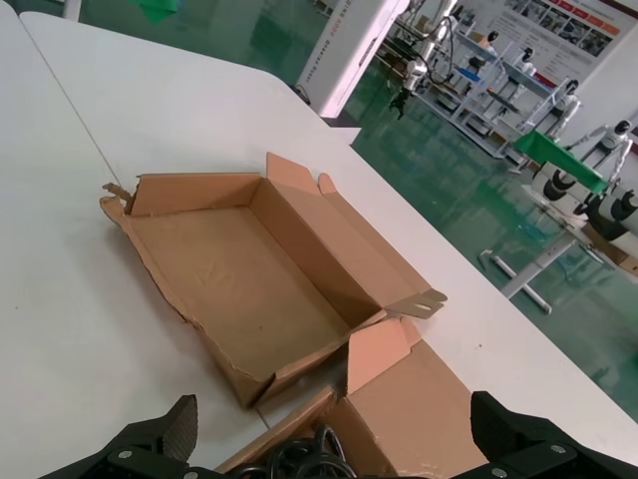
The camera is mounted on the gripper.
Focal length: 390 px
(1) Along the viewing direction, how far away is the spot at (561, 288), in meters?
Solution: Approx. 2.67 m
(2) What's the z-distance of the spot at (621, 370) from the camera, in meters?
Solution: Approx. 2.20 m
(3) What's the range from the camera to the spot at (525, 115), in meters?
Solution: Approx. 3.94 m
